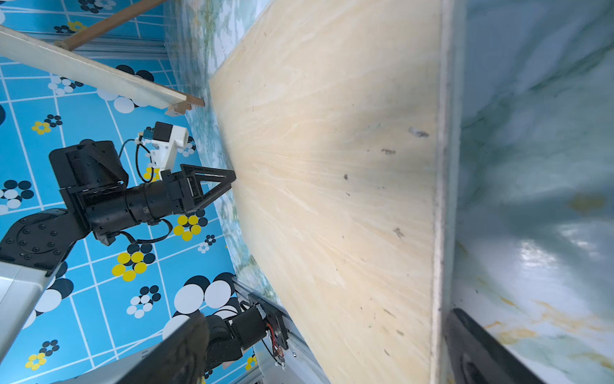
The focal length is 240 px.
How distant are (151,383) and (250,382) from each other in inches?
33.05

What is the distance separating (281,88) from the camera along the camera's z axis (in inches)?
7.50

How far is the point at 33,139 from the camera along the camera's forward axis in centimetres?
62.8

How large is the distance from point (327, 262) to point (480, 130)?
120mm

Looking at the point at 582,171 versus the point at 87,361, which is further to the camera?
the point at 87,361

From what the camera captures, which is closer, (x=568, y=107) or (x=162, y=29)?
(x=568, y=107)

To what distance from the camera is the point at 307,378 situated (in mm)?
386

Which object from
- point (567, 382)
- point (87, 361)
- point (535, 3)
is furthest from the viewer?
point (87, 361)

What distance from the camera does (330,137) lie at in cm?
14.0

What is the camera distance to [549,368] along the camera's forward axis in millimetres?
105

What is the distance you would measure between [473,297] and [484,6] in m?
0.127

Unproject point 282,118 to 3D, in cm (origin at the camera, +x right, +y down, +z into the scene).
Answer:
(-1.9, -5.7, 19.8)

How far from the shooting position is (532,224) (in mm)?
97

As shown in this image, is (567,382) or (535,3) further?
(567,382)

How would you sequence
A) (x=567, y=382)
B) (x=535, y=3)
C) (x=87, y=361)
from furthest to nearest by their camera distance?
(x=87, y=361) > (x=567, y=382) > (x=535, y=3)

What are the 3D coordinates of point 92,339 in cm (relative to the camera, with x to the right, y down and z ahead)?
(-53.1, 34.1, 62.5)

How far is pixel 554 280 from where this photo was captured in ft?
0.315

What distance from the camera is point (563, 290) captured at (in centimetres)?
9.5

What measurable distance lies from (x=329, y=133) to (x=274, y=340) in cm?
44.5

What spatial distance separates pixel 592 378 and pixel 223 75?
42.3 centimetres

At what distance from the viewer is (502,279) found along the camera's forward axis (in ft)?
0.365

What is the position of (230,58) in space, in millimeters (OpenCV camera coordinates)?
(-98, -161, 312)
